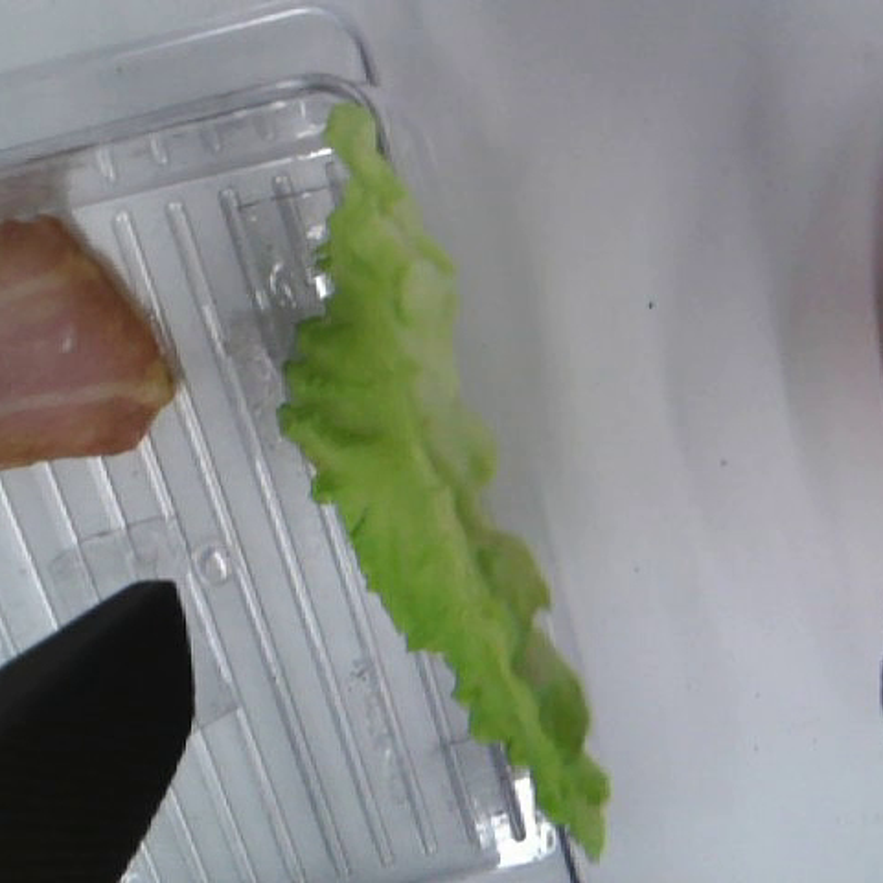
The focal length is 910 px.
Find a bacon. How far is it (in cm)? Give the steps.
Position in the image: (59, 372)
Edge pixels: (63, 225), (63, 457)
Size in pixels = 457 - 225 = 232 px
Real size ≈ 4.8 cm
Depth = focal length · real size / size in pixels = 910 · 4.8 / 232 = 18.8 cm
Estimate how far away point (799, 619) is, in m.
0.218
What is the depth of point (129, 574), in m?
0.209
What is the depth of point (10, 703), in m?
0.086
